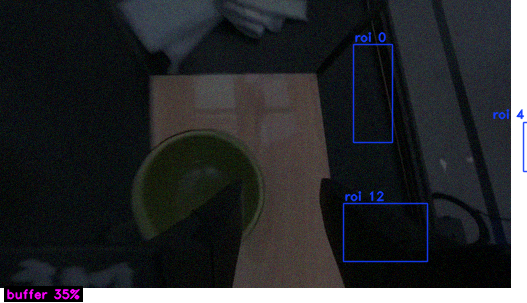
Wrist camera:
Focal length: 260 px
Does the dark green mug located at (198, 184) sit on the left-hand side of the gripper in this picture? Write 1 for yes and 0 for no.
1
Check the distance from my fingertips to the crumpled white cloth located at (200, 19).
12.0 in
